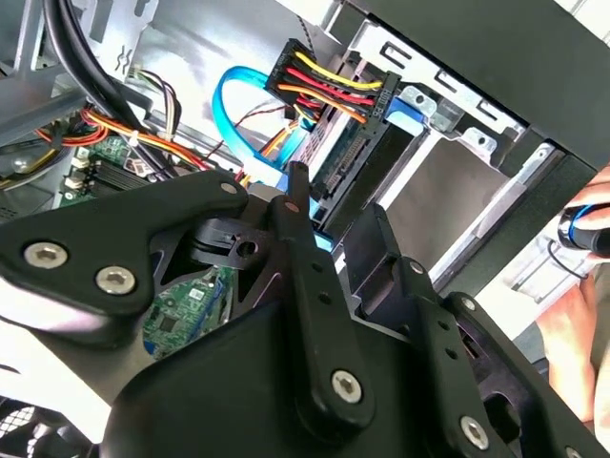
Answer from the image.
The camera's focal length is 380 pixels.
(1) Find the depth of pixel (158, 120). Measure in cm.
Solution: Roughly 31 centimeters
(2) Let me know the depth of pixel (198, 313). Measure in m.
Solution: Roughly 0.40 meters
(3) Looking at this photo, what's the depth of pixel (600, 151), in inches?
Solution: Roughly 6 inches
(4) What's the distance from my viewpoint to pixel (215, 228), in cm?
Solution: Roughly 10 centimeters
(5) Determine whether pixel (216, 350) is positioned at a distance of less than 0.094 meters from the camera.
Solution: Yes
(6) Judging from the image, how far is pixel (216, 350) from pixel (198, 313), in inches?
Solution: Roughly 14 inches
